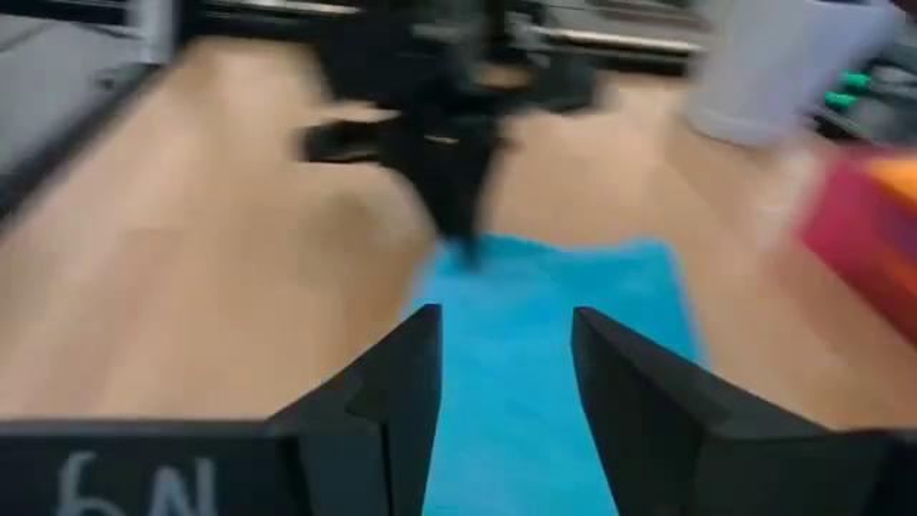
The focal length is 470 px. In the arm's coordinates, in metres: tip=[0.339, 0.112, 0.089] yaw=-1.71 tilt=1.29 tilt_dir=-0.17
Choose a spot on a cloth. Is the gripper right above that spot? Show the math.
Cloth: pixel (545, 359)
Spot straight below the gripper: below the image
Offset right in the image ≈ 0.043 m
Offset up in the image ≈ 0.083 m
Image right, in the arm's axes = (cos(yaw), sin(yaw)) = (cos(-1.71), sin(-1.71)) = (-0.139, -0.990)
Image up, in the arm's axes = (-sin(yaw), cos(yaw)) = (0.990, -0.139)
Move = offset right · image right + offset up · image up = 0.043 · (-0.139, -0.990) + 0.083 · (0.990, -0.139) = (0.076, -0.054) m
Target = tip + move = (0.339, 0.112) + (0.076, -0.054) = (0.415, 0.058) m
Distance to move = √(0.076² + (-0.054)²) = 0.093 m
Lined up (within 0.02 m)? 0.093 ≥ 0.02, so no
